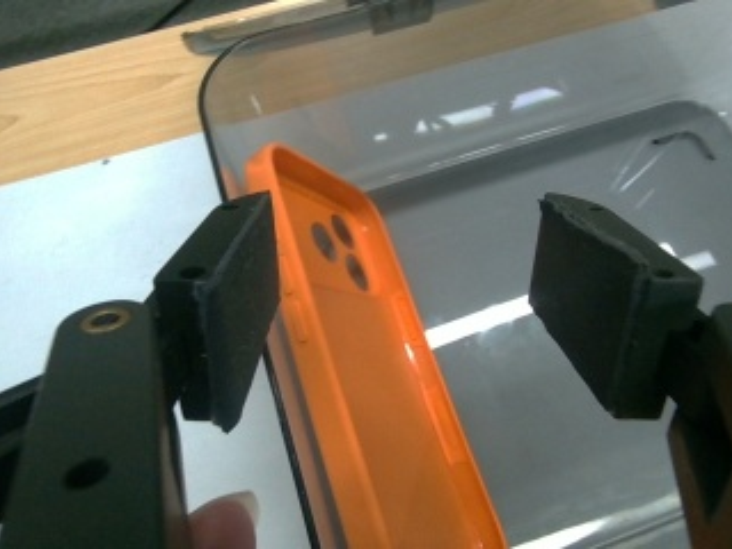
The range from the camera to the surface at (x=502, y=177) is 230 millimeters.
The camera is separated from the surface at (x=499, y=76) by 251 millimeters.
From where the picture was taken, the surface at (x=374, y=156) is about 236 millimeters away.
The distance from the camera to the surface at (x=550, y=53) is 256 millimeters.
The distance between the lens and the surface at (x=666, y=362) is 82 millimeters.
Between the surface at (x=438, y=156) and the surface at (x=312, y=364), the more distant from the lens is the surface at (x=438, y=156).
